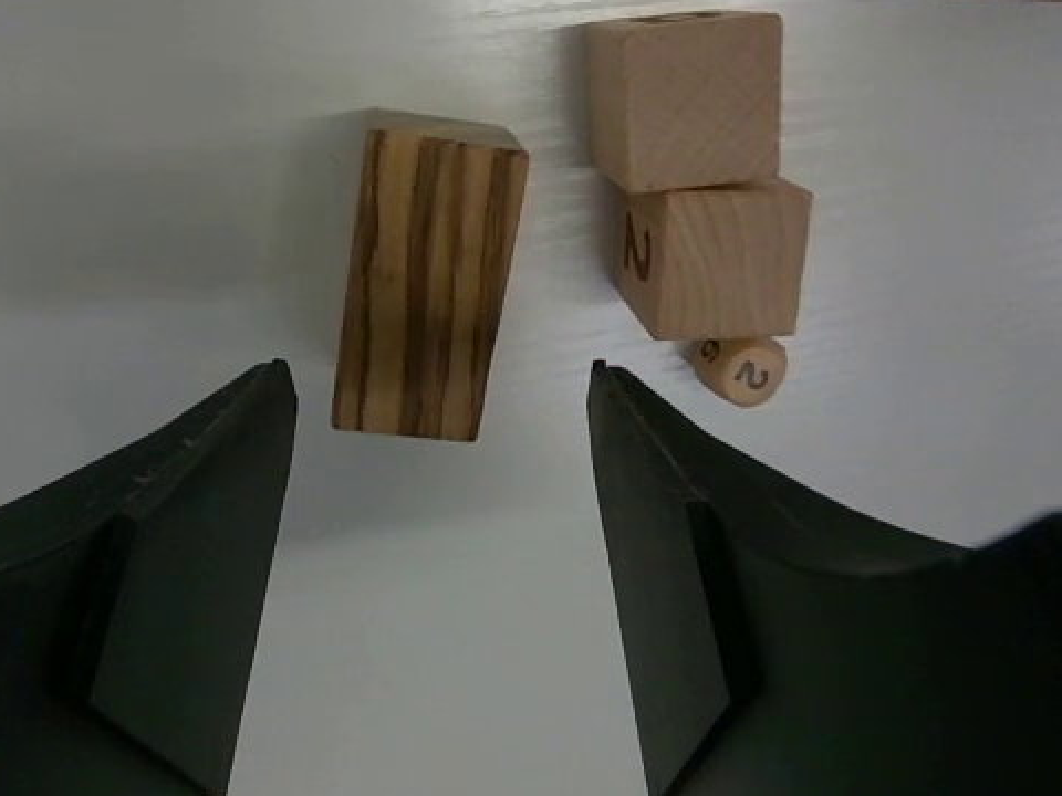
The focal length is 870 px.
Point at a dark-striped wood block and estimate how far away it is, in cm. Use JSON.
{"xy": [428, 281], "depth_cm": 16.1}
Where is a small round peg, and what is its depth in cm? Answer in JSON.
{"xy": [737, 374], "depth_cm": 19.0}
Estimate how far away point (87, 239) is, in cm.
18.0
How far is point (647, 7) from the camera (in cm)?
17.7
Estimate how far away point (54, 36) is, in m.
0.167
